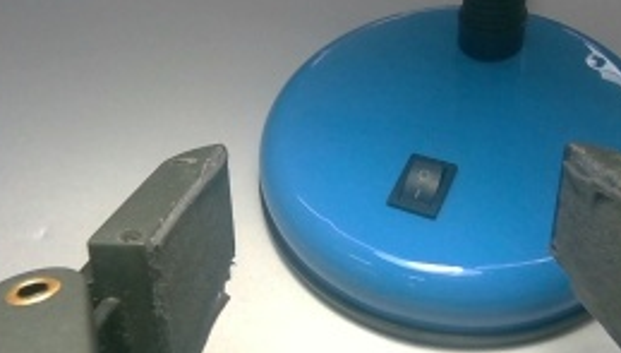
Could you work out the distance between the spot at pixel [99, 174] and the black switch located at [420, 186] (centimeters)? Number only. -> 13.5
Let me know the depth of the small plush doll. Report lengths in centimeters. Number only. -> Small plush doll not found.
